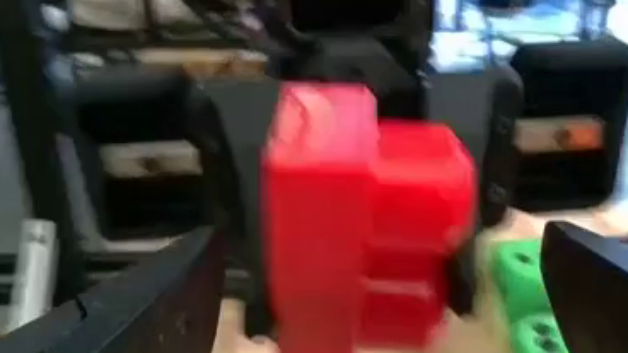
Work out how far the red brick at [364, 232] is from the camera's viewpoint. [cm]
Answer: Roughly 10 centimetres.
